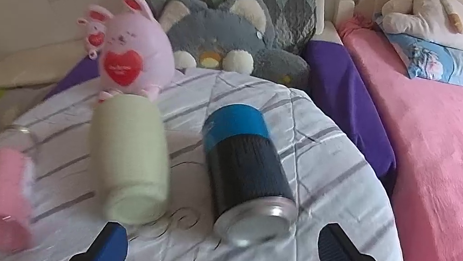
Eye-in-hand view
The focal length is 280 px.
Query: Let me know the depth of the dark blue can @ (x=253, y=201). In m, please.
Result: The dark blue can @ (x=253, y=201) sits about 0.185m away.
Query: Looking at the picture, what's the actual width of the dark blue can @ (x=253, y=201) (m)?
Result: About 0.057m across.
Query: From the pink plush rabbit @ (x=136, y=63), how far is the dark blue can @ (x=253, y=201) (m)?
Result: approx 0.255m
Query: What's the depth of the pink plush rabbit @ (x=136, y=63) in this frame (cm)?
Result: 34.1cm, roughly.
